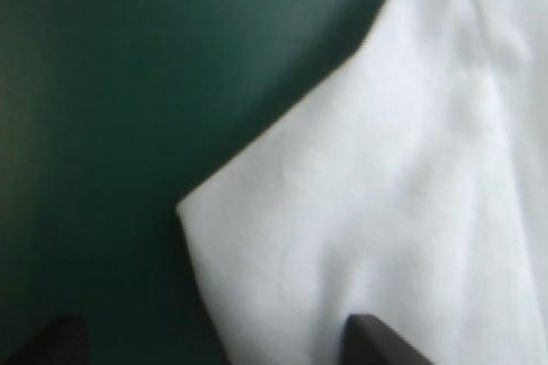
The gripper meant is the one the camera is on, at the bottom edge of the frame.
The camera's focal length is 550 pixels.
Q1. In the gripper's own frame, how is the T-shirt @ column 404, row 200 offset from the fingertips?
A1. 4.3 cm right, 2.8 cm up, 2.0 cm forward.

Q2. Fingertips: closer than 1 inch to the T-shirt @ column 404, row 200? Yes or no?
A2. No.

